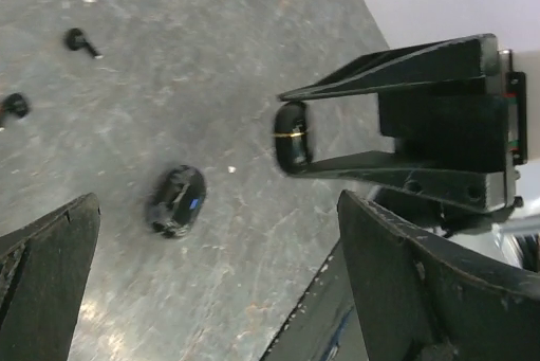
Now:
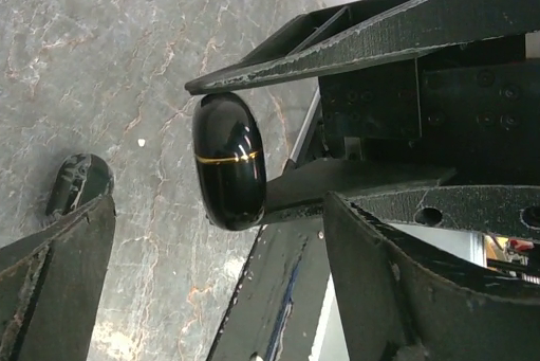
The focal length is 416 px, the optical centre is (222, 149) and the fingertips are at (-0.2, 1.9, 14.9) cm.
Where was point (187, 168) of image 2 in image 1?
[264, 200]
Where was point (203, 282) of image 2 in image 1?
[261, 300]
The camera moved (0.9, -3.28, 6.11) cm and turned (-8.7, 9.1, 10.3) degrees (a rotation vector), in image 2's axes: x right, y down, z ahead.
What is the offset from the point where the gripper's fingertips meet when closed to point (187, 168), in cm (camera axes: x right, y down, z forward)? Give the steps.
Match in image 1: (264, 200)
Lens distortion: small
With the camera's turn undone = (264, 200) rotated by (8.7, -9.1, -10.3) degrees = (201, 134)
Shift in y = 134 - 168 = -34 px
Pixels from centre = 134 - 149 = -15 px
Depth = (focal length · move down - pixels from centre · move ahead) / shift = (416 · (-3.28) - (-15) · 6.11) / (-34) = (-1364.48 - (-91.65)) / (-34) = -1272.83 / (-34) = 37.4 cm
Right of the camera = (x - centre x) · depth / focal length = (187 - 222) · 37.4 / 416 = -3.1 cm
Down from the camera = (y - centre y) · depth / focal length = (168 - 149) · 37.4 / 416 = 1.7 cm
Offset = (right, down, depth) - fingertips = (-3.1, 1.7, 37.4) - (-0.2, 1.9, 14.9) = (-2.9, -0.2, 22.5) cm
Between the fingers? no
